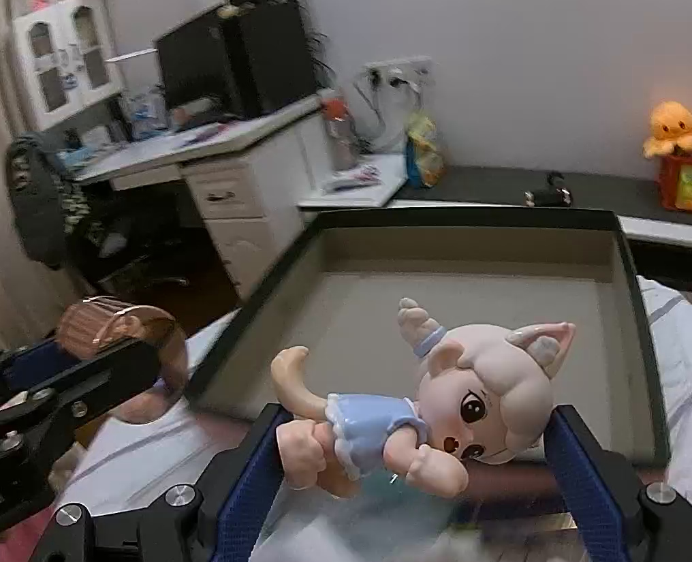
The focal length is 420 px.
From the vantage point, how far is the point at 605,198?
3.258 feet

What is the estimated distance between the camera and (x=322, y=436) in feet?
0.322

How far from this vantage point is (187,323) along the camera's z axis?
175.0cm

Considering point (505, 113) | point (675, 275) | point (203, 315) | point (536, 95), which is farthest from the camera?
point (203, 315)

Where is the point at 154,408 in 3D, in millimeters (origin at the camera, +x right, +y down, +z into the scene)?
(-77, 48, 148)

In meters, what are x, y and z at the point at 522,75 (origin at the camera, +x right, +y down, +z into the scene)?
(0.510, -0.641, 1.094)

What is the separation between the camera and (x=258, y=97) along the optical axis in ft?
4.028

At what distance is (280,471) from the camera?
10.1 cm

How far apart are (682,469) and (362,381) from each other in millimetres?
220

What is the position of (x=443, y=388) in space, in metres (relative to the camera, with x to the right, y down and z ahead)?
(0.024, 0.027, 0.099)

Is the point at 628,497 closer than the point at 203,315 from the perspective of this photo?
Yes

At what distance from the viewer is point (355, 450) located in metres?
0.095

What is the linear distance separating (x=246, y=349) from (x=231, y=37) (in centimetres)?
118.7

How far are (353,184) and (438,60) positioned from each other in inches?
19.55

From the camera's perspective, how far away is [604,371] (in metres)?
0.236

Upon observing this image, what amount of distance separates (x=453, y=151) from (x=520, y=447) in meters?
1.399

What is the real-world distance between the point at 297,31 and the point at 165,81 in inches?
29.20

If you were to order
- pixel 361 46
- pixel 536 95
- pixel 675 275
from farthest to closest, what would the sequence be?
pixel 361 46
pixel 536 95
pixel 675 275

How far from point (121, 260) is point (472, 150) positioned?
60.57 inches

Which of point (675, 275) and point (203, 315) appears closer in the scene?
point (675, 275)

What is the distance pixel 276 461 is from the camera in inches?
3.92

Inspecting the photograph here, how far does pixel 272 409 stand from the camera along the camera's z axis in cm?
10.7

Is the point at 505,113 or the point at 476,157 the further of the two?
the point at 476,157
